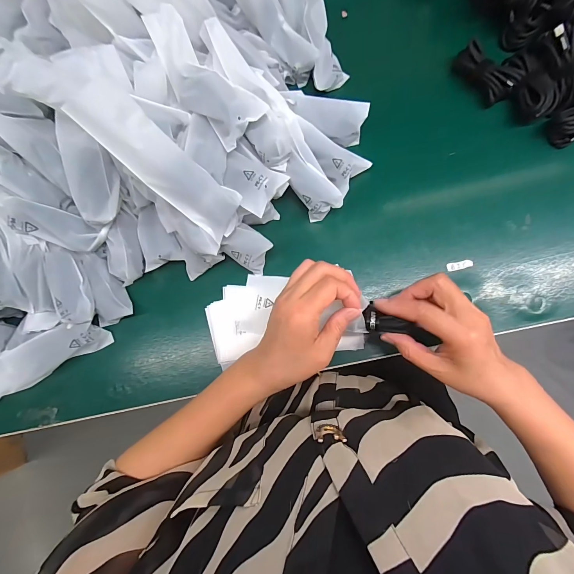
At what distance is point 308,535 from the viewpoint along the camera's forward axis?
175mm

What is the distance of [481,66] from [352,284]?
307 millimetres

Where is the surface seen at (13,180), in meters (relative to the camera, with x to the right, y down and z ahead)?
(-0.288, -0.112, 0.350)

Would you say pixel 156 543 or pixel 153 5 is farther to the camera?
pixel 153 5

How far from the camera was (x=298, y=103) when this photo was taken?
0.360 meters

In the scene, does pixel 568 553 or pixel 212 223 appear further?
pixel 212 223

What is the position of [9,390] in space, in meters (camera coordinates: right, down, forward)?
(-0.328, 0.125, 0.381)

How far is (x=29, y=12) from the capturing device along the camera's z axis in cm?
32.1

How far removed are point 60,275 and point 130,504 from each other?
0.826ft

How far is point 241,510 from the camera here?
0.193 metres

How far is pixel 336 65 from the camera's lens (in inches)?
14.94

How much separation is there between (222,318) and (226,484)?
0.191 metres

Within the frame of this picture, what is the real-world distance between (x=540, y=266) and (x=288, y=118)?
1.075 ft

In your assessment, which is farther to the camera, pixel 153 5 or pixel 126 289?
pixel 126 289

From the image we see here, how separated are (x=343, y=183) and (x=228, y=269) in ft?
0.562

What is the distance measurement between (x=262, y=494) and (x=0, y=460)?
4.699 ft

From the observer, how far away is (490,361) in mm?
252

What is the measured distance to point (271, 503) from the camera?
0.193 m

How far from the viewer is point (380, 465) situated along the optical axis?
0.673 ft

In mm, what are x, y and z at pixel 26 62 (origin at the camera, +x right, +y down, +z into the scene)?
(-218, -188, 281)

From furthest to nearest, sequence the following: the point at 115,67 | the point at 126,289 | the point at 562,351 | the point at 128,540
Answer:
the point at 562,351 → the point at 126,289 → the point at 115,67 → the point at 128,540

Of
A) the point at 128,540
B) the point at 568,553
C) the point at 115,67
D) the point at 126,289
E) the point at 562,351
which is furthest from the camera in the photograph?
the point at 562,351

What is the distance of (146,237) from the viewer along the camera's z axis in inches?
14.88
